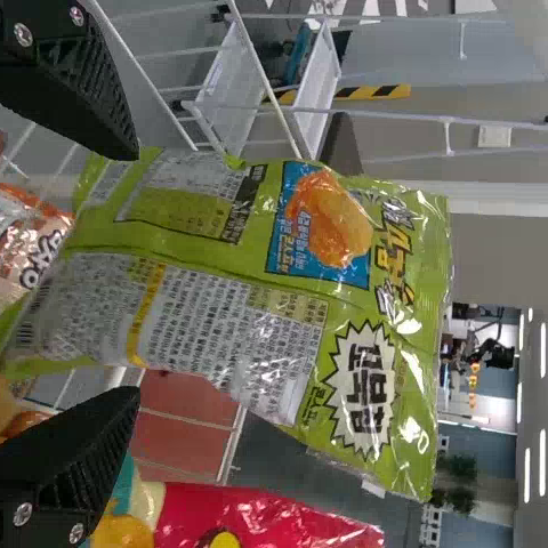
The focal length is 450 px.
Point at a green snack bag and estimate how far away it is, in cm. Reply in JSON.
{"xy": [210, 285], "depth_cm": 19.5}
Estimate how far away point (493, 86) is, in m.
1.863
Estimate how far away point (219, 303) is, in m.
0.191
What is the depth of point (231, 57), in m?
1.868
